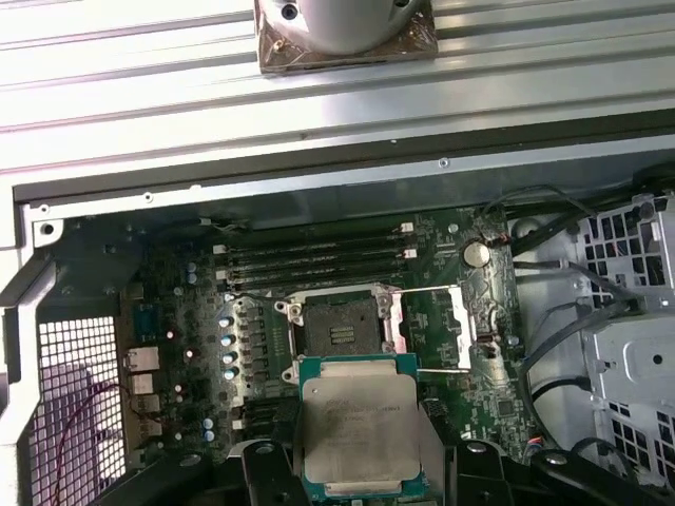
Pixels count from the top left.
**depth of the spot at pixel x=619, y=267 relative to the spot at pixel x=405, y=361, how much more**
136 millimeters

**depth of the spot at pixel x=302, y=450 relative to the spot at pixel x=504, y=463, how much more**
39 millimeters

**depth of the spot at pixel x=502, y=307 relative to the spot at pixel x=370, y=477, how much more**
181 millimeters

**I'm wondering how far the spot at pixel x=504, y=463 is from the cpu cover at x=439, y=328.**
226 millimeters

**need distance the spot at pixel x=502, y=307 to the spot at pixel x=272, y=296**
184 millimeters

